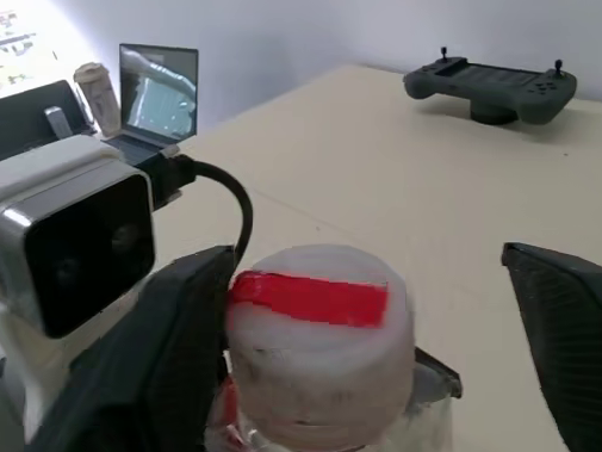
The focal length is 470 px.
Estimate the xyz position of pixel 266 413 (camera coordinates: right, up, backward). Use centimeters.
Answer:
(-0.7, -3.9, -10.0)

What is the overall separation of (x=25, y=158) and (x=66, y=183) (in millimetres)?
16

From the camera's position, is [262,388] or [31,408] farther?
[31,408]

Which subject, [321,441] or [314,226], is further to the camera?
[314,226]

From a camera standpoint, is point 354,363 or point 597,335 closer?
point 597,335

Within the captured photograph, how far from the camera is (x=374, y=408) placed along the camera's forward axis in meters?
0.098

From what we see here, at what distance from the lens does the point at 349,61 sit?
0.898 metres

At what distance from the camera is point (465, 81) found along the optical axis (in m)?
0.603

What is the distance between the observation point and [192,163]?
7.43 inches

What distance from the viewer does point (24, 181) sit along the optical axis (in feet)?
0.439

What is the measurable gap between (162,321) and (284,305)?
0.116 feet

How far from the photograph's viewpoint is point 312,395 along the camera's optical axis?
9.3 cm

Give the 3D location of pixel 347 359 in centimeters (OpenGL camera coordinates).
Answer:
(0.9, -2.6, -9.2)

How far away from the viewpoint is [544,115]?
0.515 meters

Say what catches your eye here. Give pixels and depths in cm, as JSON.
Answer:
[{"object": "pale cap", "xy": [316, 335], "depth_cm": 9.6}]

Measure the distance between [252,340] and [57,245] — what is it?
0.073 m

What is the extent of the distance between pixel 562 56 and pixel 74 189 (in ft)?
2.246

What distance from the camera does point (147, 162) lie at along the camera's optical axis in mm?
176
